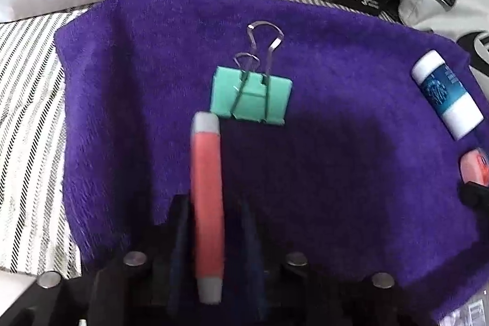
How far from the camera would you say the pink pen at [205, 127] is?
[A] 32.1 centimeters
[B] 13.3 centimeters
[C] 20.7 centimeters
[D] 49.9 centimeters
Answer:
[B]
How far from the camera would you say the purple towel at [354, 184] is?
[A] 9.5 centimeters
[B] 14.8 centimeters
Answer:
[B]
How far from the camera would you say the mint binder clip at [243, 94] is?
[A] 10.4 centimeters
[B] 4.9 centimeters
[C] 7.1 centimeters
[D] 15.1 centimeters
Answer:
[D]
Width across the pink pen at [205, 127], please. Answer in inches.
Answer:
0.5 inches.
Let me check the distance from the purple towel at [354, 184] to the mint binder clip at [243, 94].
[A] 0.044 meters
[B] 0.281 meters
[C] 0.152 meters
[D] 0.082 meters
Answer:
[D]
